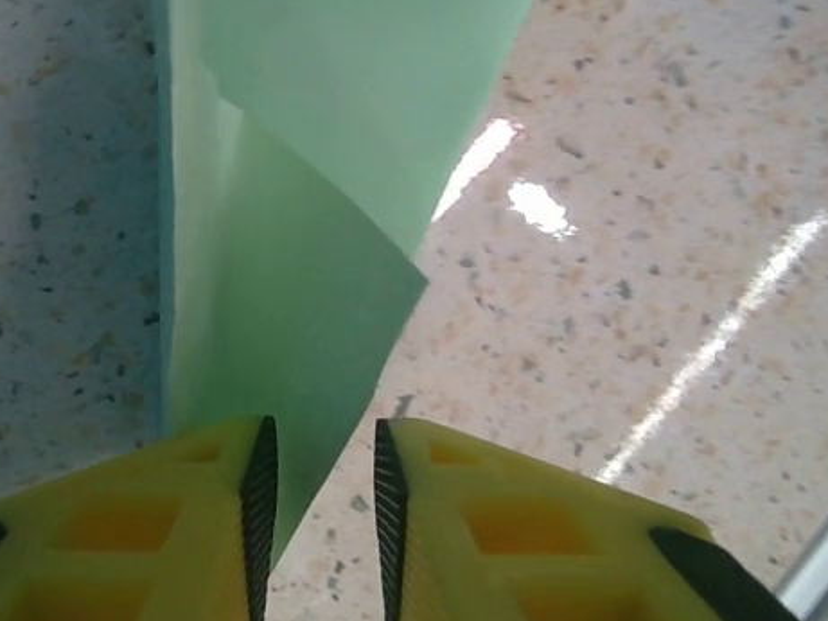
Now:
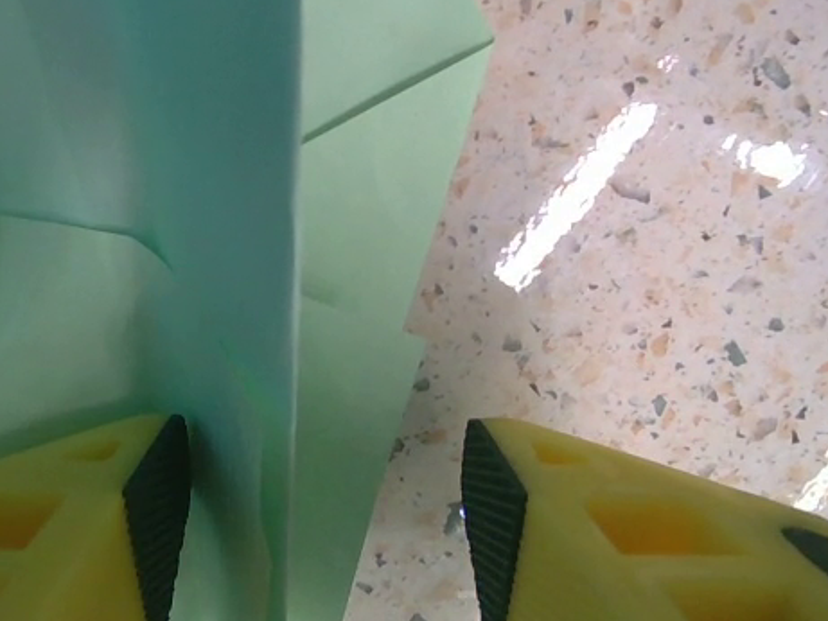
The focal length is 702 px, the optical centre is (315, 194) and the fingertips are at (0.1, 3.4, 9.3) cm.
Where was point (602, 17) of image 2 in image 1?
[567, 3]
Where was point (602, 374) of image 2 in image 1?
[531, 295]
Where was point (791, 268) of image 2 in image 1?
[670, 227]
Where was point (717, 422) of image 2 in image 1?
[605, 344]
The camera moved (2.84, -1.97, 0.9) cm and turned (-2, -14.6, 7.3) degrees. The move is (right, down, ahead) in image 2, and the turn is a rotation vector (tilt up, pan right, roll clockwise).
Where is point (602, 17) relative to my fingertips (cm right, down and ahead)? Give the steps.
Match in image 1: (567, 3)
Lens distortion: small
Corrected for the turn = (567, 3) rotated by (2, 14.6, -7.3) degrees = (765, -99)
Shift in x = 765 − 602 = 163 px
Pixels from centre = 765 − 315 = 450 px
Depth = (focal length × move right − pixels from centre × move ahead) / shift = (702 × 2.84 − 450 × 0.9) / 163 = (1993.68 − 405) / 163 = 1588.68 / 163 = 9.7 cm
Right of the camera = (x − centre x) × depth / focal length = (602 − 315) × 9.7 / 702 = 4.0 cm
Down from the camera = (y − centre y) × depth / focal length = (17 − 194) × 9.7 / 702 = -2.4 cm
Offset = (right, down, depth) − fingertips = (4.0, -2.4, 9.7) − (0.1, 3.4, 9.3) = (3.9, -5.8, 0.4) cm
Would closing now pinch that exact spot? no
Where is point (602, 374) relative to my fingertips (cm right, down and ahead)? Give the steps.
Match in image 1: (531, 295)
Lens distortion: small
Corrected for the turn = (531, 295) rotated by (2, 14.6, -7.3) degrees = (758, 237)
Shift in x = 758 − 602 = 156 px
Pixels from centre = 758 − 315 = 443 px
Depth = (focal length × move right − pixels from centre × move ahead) / shift = (702 × 2.84 − 443 × 0.9) / 156 = (1993.68 − 398.7) / 156 = 1594.98 / 156 = 10.2 cm
Right of the camera = (x − centre x) × depth / focal length = (602 − 315) × 10.2 / 702 = 4.2 cm
Down from the camera = (y − centre y) × depth / focal length = (374 − 194) × 10.2 / 702 = 2.6 cm
Offset = (right, down, depth) − fingertips = (4.2, 2.6, 10.2) − (0.1, 3.4, 9.3) = (4.1, -0.8, 0.9) cm
Would closing now pinch that exact spot? maybe
